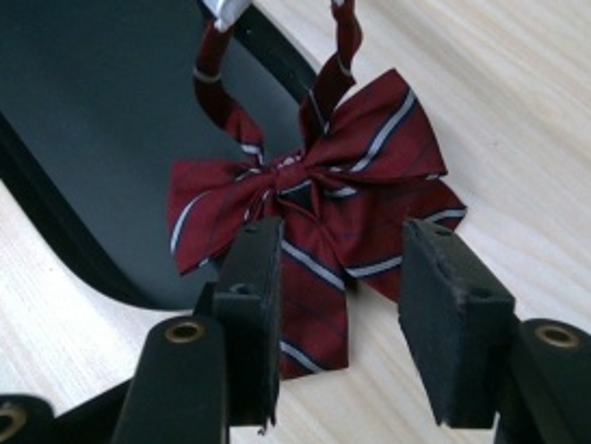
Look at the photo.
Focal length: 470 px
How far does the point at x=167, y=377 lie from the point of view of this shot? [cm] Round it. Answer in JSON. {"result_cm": 6}
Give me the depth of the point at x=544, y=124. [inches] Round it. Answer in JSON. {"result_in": 10}
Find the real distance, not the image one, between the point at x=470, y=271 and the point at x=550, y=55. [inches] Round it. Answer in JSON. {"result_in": 9}
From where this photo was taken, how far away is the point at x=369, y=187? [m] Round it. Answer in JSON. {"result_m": 0.21}
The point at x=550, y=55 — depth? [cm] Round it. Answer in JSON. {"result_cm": 26}
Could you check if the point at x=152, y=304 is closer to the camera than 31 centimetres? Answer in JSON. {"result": true}
